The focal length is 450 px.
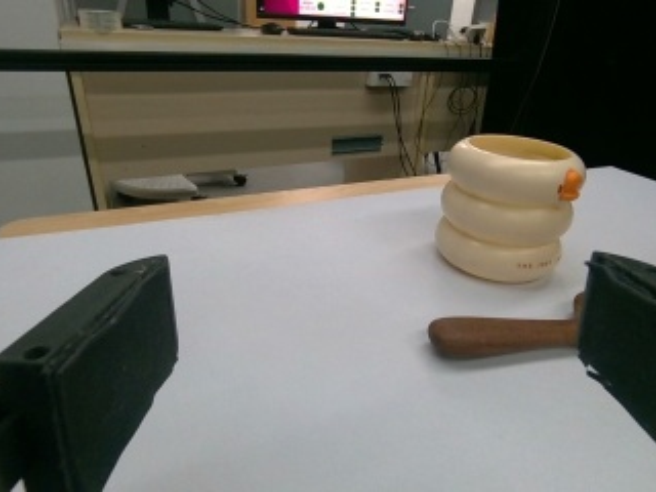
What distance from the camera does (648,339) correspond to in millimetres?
72

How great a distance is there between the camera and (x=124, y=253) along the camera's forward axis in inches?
14.50

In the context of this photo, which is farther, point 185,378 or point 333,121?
point 333,121

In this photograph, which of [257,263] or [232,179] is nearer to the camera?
[257,263]

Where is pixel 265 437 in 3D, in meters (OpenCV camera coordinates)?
(-0.030, 0.092, 0.214)

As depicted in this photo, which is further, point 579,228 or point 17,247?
point 579,228

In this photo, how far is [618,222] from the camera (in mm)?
478

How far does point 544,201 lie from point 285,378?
0.714ft

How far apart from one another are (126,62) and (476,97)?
4.314 ft

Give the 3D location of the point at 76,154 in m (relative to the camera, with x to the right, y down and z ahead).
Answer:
(-0.716, -0.260, 1.265)

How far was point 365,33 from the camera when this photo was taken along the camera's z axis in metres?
1.67

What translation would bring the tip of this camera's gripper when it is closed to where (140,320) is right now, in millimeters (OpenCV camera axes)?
(-43, 6, -35)

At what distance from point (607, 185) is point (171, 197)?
1672mm

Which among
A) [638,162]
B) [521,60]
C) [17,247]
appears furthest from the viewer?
[521,60]

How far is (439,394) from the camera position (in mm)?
244

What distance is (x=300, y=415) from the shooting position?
22.7 cm

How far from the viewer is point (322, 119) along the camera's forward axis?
61.85 inches

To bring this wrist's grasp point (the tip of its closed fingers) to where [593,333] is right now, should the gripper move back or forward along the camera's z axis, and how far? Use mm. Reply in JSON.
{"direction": "back", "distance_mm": 30}

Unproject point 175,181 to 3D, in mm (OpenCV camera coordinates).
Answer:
(-665, -281, 1938)

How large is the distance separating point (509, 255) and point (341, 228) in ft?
0.52

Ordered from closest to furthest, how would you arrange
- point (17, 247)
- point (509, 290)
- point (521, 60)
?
point (509, 290)
point (17, 247)
point (521, 60)

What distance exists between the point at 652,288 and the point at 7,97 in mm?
1423

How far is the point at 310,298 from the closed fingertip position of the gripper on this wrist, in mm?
212

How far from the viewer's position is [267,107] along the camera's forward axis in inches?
57.77

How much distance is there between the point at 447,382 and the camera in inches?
9.94

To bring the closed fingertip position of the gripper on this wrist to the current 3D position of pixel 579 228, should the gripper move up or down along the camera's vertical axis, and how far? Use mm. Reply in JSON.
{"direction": "up", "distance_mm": 26}

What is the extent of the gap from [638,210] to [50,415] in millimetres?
608
